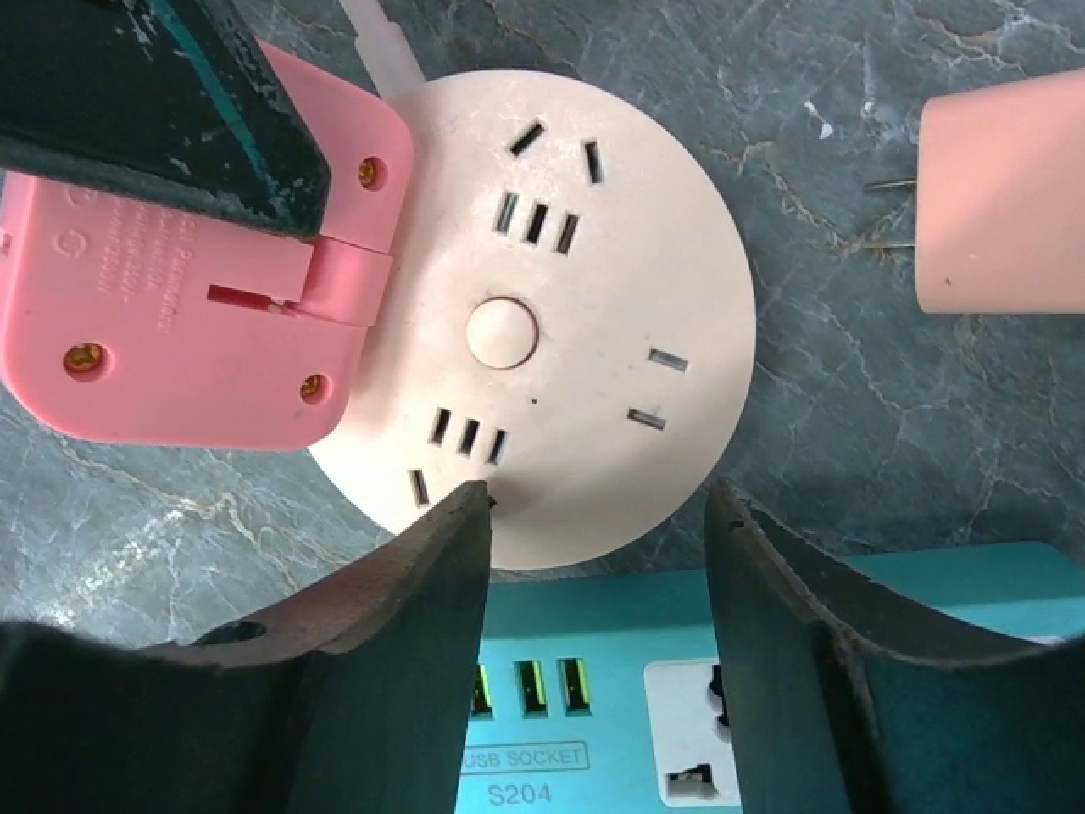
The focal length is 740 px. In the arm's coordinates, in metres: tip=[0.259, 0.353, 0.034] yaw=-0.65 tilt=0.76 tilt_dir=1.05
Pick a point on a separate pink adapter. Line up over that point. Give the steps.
Separate pink adapter: pixel (175, 323)
Where the gripper would land: (596, 490)
Error right in the picture ≈ -0.061 m
Error up in the picture ≈ 0.035 m
Picture right, in the arm's axes = (cos(yaw), sin(yaw)) = (cos(-0.65), sin(-0.65)) = (0.796, -0.605)
Picture up, in the arm's axes = (-sin(yaw), cos(yaw)) = (0.605, 0.796)
Move = error right × picture right + error up × picture up = -0.061 × (0.796, -0.605) + 0.035 × (0.605, 0.796) = (-0.027, 0.065) m
New position = tip + move = (0.259, 0.353) + (-0.027, 0.065) = (0.232, 0.418) m
Length of the move = √((-0.027)² + 0.065²) = 0.070 m
Lined up before the move (within 0.02 m)? 0.070 ≥ 0.02, so no
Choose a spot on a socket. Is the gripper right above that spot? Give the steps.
Socket: pixel (555, 372)
Where the gripper would land: (596, 490)
Error right in the picture ≈ -0.009 m
Error up in the picture ≈ 0.025 m
Picture right, in the arm's axes = (cos(yaw), sin(yaw)) = (cos(-0.65), sin(-0.65)) = (0.796, -0.605)
Picture up, in the arm's axes = (-sin(yaw), cos(yaw)) = (0.605, 0.796)
Move = error right × picture right + error up × picture up = -0.009 × (0.796, -0.605) + 0.025 × (0.605, 0.796) = (0.008, 0.025) m
New position = tip + move = (0.259, 0.353) + (0.008, 0.025) = (0.267, 0.378) m
Length of the move = √(0.008² + 0.025²) = 0.026 m
Lined up (within 0.02 m)? 0.026 ≥ 0.02, so no
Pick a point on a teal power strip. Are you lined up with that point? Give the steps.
Teal power strip: pixel (560, 753)
Where the gripper would land: (596, 490)
Error right in the picture ≈ -0.009 m
Error up in the picture ≈ -0.058 m
Picture right, in the arm's axes = (cos(yaw), sin(yaw)) = (cos(-0.65), sin(-0.65)) = (0.796, -0.605)
Picture up, in the arm's axes = (-sin(yaw), cos(yaw)) = (0.605, 0.796)
Move = error right × picture right + error up × picture up = -0.009 × (0.796, -0.605) + (-0.058) × (0.605, 0.796) = (-0.042, -0.041) m
New position = tip + move = (0.259, 0.353) + (-0.042, -0.041) = (0.217, 0.312) m
Length of the move = √((-0.042)² + (-0.041)²) = 0.059 m
Lined up (within 0.02 m)? 0.059 ≥ 0.02, so no
